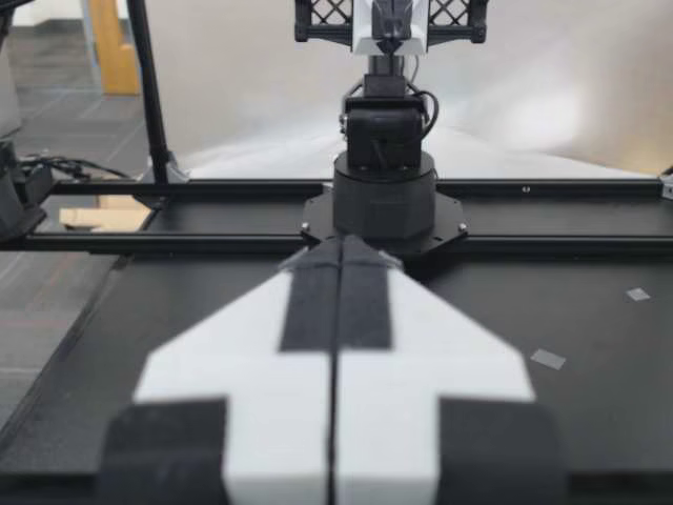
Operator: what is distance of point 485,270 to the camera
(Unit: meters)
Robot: Roughly 0.780 m.
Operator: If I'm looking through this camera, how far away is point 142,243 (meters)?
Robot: Roughly 0.826 m.
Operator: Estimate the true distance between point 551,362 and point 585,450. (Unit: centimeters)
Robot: Roughly 11.5 cm.
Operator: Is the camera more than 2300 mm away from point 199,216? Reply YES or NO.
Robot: NO.
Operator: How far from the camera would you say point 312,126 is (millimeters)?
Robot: Roughly 1064 mm.
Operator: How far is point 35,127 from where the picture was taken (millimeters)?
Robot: Roughly 3324 mm.
